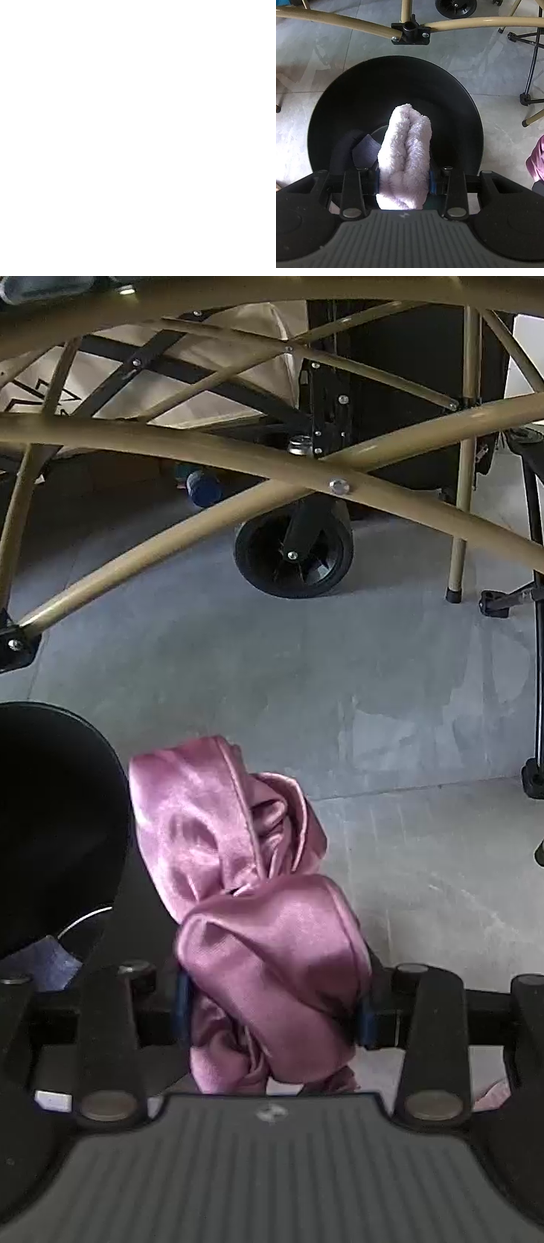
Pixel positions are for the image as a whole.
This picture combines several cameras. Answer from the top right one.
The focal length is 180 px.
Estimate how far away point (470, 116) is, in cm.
23.2
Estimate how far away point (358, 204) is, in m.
0.063
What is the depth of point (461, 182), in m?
0.082
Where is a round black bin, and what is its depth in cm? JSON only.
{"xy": [382, 86], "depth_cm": 28.6}
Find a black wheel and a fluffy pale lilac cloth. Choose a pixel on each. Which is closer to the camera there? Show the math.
Black wheel: at (455, 1), depth ~ 56.0 cm
Fluffy pale lilac cloth: at (406, 153), depth ~ 12.7 cm
Compare the depths: 12.7 < 56.0
Answer: fluffy pale lilac cloth
